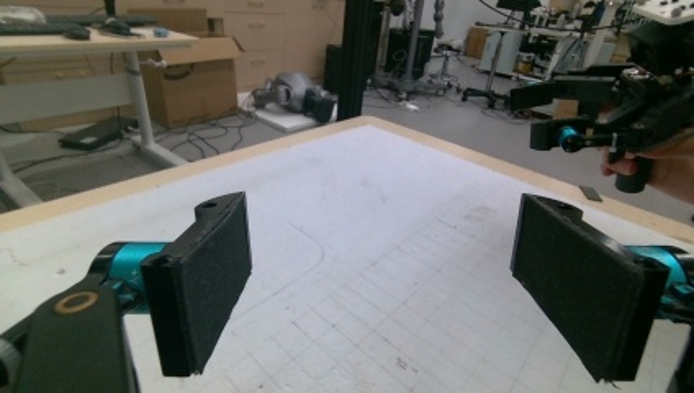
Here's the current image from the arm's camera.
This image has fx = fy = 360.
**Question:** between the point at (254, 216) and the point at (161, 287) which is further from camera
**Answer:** The point at (254, 216).

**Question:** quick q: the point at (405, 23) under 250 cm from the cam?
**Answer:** Nope.

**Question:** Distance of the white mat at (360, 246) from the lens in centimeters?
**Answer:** ~36 cm.

